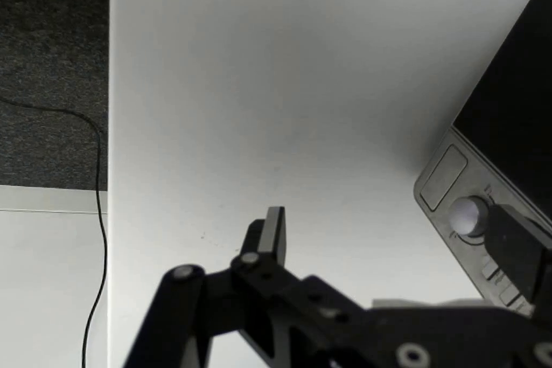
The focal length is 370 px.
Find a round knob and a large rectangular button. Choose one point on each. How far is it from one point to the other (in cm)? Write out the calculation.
Round knob: at (469, 210), depth: about 28.3 cm
Large rectangular button: at (452, 164), depth: about 31.9 cm
Offset across the image: about 3.7 cm
Depth offset = 31.9 - 28.3 = 3.6 cm
Total distance = sqrt(offset across the image^2 + depth offset^2) = sqrt(3.7^2 + 3.6^2) = 5.2 cm
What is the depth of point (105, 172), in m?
1.311
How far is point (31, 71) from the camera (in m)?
1.045
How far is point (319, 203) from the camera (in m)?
0.363
